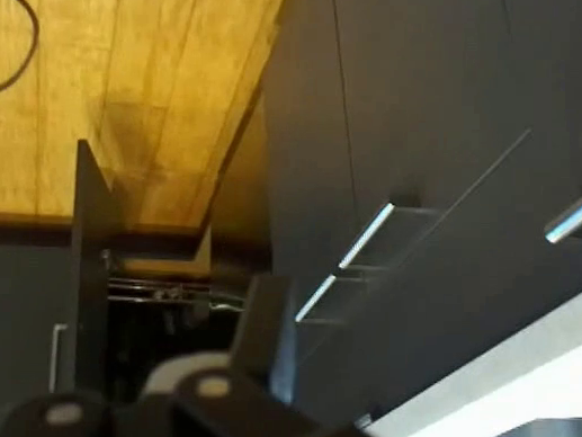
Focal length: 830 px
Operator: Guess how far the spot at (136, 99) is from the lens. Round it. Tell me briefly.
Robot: Close to 186 centimeters.
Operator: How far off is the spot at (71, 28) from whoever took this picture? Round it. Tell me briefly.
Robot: About 163 centimeters from the camera.
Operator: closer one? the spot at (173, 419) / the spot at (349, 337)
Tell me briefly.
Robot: the spot at (173, 419)
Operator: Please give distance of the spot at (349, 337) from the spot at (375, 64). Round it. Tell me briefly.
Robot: Straight line: 34 centimeters.
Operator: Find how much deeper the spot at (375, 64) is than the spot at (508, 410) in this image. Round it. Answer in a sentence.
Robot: My estimate is 27 centimeters.
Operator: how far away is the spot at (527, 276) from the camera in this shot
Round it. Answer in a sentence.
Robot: It's roughly 66 centimeters from the lens.
